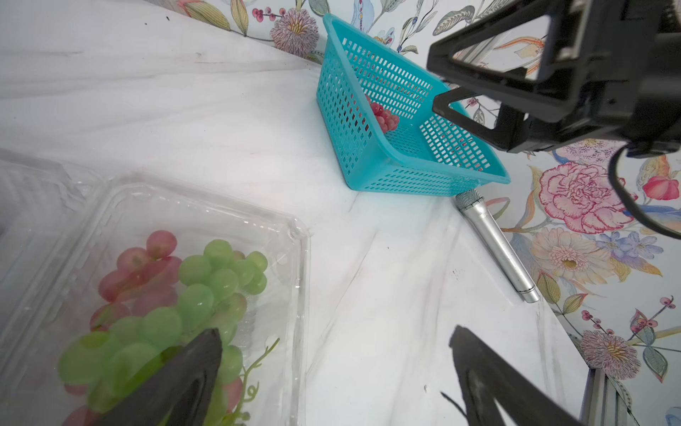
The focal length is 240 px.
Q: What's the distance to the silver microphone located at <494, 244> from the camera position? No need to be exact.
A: about 46 cm
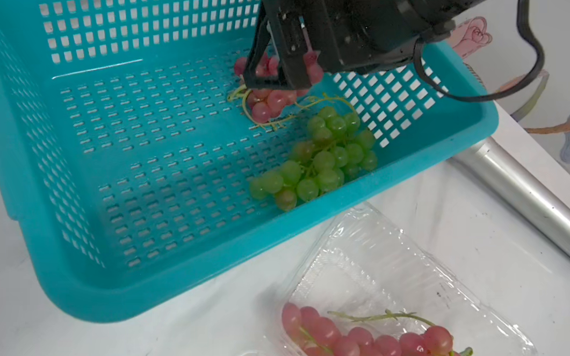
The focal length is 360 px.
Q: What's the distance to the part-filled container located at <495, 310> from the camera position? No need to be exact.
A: about 37 cm
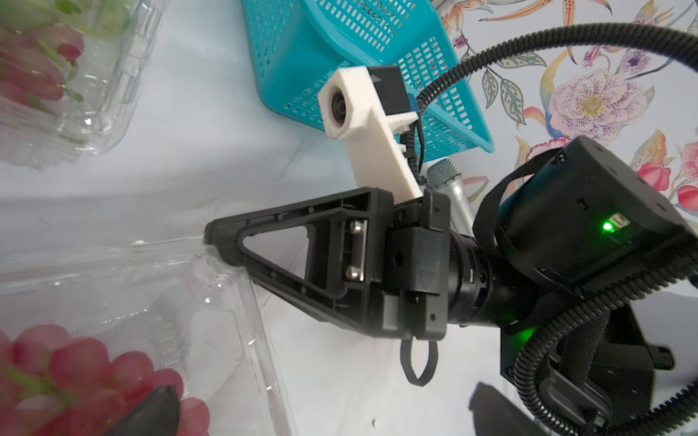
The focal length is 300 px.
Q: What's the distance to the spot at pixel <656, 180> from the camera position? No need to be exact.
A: about 51 cm
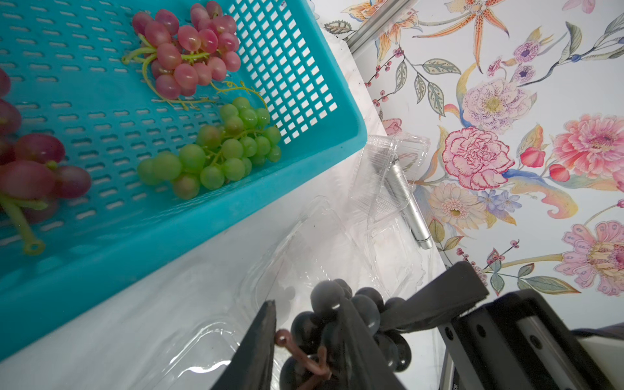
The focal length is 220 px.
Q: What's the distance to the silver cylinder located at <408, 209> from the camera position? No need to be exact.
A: about 48 cm
